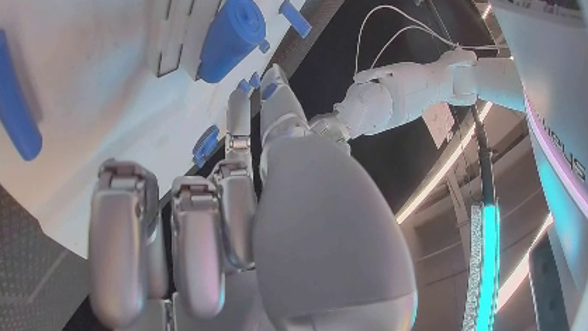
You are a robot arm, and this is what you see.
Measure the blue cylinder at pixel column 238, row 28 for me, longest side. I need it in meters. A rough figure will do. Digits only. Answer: 0.06
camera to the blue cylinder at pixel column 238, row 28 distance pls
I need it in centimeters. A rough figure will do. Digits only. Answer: 11
